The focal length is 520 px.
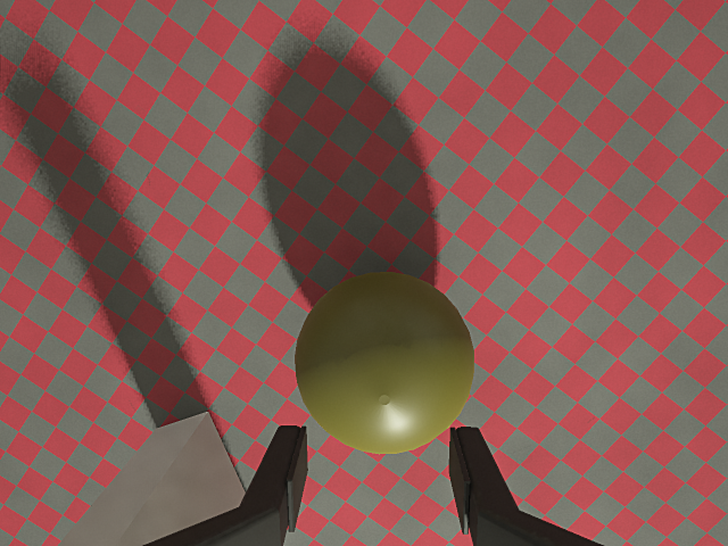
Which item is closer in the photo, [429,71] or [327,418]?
[327,418]

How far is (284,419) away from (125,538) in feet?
0.290

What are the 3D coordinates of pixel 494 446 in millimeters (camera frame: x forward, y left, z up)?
(240, -60, -79)

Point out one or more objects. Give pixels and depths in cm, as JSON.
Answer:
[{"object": "ball", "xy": [385, 362], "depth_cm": 16.4}]

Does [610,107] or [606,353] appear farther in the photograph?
[606,353]

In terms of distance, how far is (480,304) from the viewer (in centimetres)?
22.6

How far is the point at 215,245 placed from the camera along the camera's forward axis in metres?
0.224

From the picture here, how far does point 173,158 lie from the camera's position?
0.217 m

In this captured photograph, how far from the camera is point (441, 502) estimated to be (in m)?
0.247

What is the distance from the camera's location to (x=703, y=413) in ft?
0.764

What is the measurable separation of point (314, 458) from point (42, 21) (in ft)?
0.711

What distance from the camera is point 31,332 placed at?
0.236 meters

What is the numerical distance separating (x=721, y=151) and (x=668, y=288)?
5.8cm

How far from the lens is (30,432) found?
246 millimetres

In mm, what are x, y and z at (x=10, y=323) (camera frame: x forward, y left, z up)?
(235, 158, -23)

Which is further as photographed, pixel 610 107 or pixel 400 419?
pixel 610 107

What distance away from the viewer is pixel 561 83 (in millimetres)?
206

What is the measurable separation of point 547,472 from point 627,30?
190 mm
